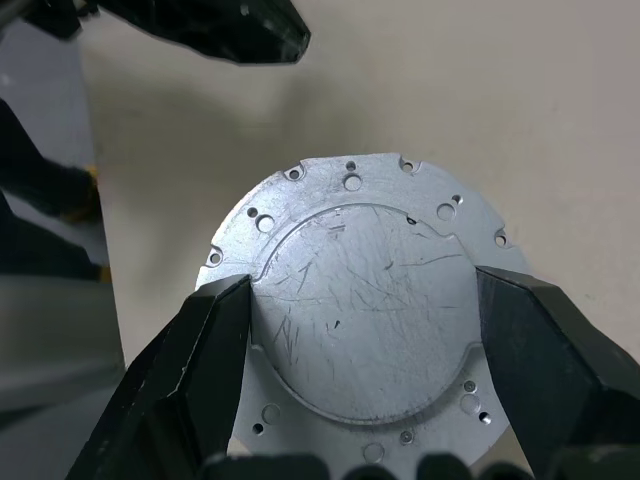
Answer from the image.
how far away is point (350, 275) from the camera in this shot
A) 17.4 cm B) 9.9 cm
=> B)
Is it point (359, 292) or point (136, 234) that's closer to the camera?
A) point (359, 292) B) point (136, 234)
=> A)
How far from the camera would you say point (611, 186) is?
A) 7.9 cm B) 4.1 cm C) 15.3 cm
=> C)
what is distance between point (376, 129) and point (359, 292)
A) 19.6 cm B) 9.4 cm C) 4.5 cm D) 2.2 cm
=> B)
Which is farther from the spot the photo was taken from, point (196, 98) or point (384, 236)?
A) point (384, 236) B) point (196, 98)
=> B)
